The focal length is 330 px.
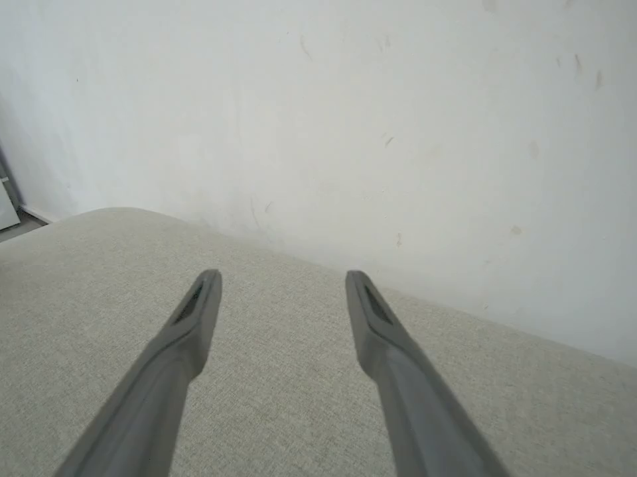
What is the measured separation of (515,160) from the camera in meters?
0.340

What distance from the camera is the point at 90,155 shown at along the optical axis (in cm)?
83.2

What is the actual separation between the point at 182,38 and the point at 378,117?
1.148ft

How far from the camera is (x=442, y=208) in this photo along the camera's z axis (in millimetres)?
402

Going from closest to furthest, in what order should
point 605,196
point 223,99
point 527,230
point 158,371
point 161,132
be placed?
point 158,371
point 605,196
point 527,230
point 223,99
point 161,132

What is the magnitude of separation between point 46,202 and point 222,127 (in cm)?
119.5

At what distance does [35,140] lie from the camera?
1.023 meters

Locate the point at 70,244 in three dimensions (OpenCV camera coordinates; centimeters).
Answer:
(-32.8, 0.9, 39.8)

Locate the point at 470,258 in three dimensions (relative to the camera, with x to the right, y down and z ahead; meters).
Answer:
(0.180, 0.024, 0.410)

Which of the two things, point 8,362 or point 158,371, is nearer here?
point 158,371

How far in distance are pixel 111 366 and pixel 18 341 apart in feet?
0.320

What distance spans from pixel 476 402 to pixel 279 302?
0.169 metres

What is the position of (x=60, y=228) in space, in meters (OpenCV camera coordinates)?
(-0.389, -0.015, 0.451)

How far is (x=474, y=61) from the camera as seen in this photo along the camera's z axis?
1.050 ft

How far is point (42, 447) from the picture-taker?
17.0 centimetres

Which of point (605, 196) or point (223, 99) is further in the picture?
point (223, 99)

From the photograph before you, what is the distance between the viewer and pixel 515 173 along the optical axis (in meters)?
0.346

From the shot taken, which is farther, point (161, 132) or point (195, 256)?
point (161, 132)

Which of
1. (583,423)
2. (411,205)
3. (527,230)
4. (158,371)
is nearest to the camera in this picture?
(158,371)

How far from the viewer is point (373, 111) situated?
39.2 centimetres

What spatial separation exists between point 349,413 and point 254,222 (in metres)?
0.433

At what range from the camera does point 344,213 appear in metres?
0.480

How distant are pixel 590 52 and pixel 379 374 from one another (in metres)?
0.340
